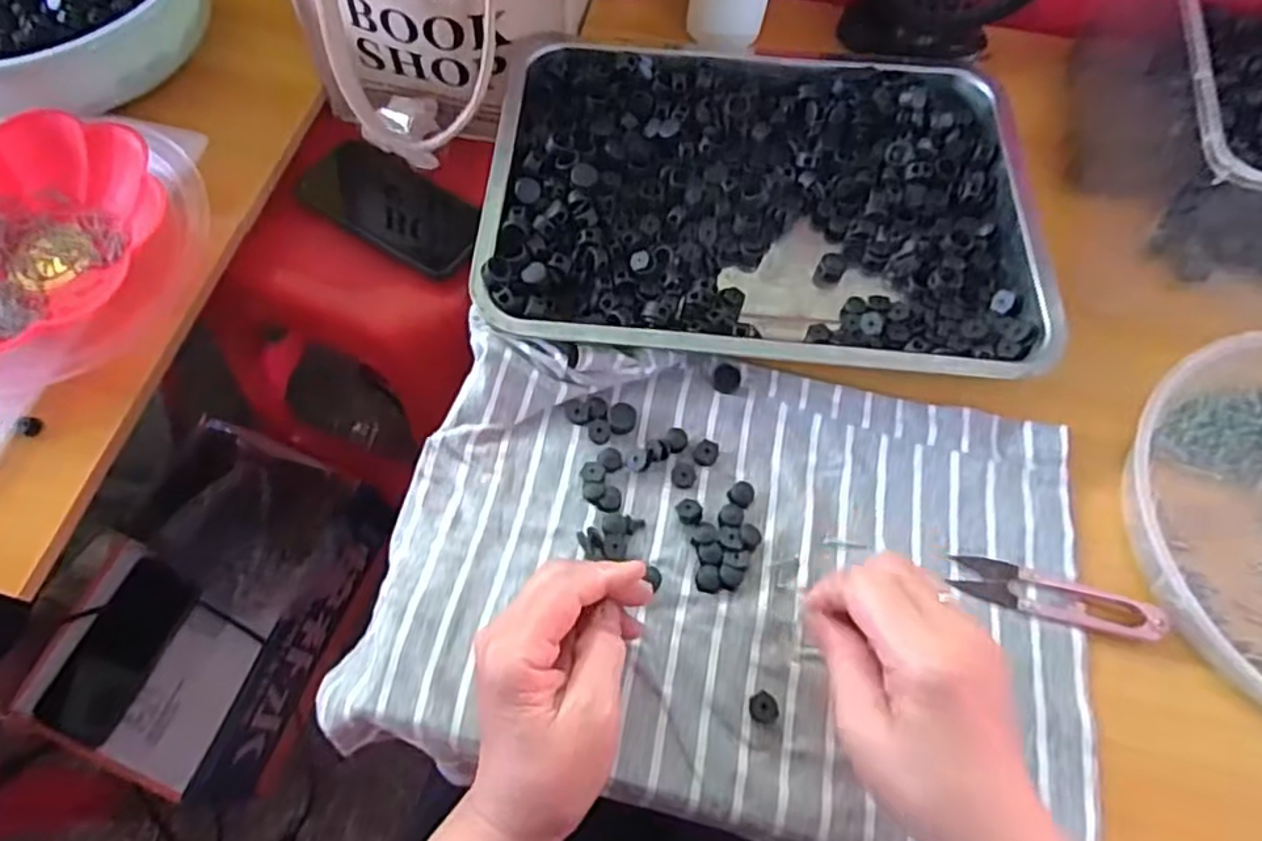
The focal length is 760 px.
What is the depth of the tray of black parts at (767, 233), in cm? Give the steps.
Opposite edges: (474, 241), (1057, 289)
Physical size ≈ 39.5 cm
Size in the image = √((1057 - 474)² + (289 - 241)²) = 585 px
Distance = focal length × physical size / size in the image = 760 × 39.5 / 585 = 51.3 cm
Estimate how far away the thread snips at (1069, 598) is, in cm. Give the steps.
Opposite edges: (949, 569), (1167, 634)
Physical size ≈ 11.9 cm
Size in the image = √((1167 - 949)² + (634 - 569)²) = 227 px
Distance = focal length × physical size / size in the image = 760 × 11.9 / 227 = 39.8 cm
